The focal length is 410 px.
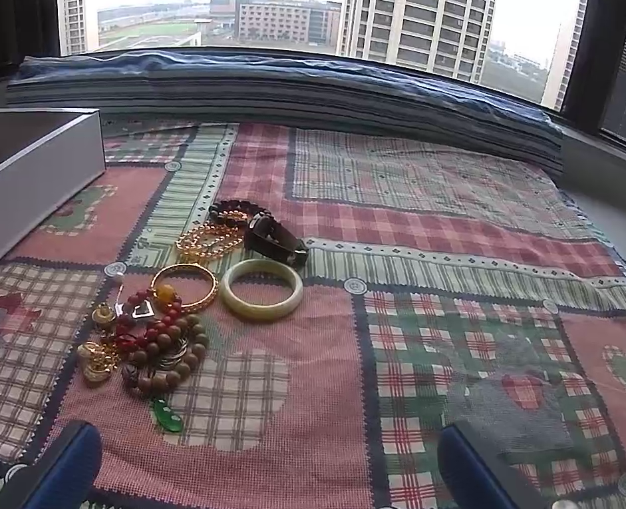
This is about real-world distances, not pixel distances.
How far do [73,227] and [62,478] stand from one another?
17.04 inches

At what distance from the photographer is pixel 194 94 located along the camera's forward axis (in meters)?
0.708

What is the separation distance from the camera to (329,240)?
18.47 inches

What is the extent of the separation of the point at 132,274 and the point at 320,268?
0.634ft

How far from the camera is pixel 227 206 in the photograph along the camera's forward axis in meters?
0.499

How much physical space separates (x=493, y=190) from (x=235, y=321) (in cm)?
52.7

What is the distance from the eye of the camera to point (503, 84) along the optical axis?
864 mm

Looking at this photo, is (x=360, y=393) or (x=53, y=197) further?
(x=53, y=197)

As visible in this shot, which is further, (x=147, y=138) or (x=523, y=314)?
(x=147, y=138)

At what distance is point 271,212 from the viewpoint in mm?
497

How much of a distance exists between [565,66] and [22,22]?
132.6cm

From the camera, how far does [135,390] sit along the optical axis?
0.917 ft

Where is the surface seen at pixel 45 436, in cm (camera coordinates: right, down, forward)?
(-19.2, 12.9, 22.8)

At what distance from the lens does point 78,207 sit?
469 mm

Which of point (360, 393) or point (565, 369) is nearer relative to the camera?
point (360, 393)

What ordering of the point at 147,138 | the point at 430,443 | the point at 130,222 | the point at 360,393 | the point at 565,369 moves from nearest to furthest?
the point at 430,443 < the point at 360,393 < the point at 565,369 < the point at 130,222 < the point at 147,138

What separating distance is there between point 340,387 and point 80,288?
267 millimetres

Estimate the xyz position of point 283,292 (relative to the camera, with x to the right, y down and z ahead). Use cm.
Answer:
(-2.8, 3.6, 39.5)

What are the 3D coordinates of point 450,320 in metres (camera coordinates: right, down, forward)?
(0.139, 0.063, 0.390)

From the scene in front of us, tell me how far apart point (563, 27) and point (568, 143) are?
0.320m

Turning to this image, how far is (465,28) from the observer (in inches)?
31.27

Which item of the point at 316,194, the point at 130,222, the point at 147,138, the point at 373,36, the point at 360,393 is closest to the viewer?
the point at 360,393

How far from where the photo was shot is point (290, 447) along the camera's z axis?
261mm
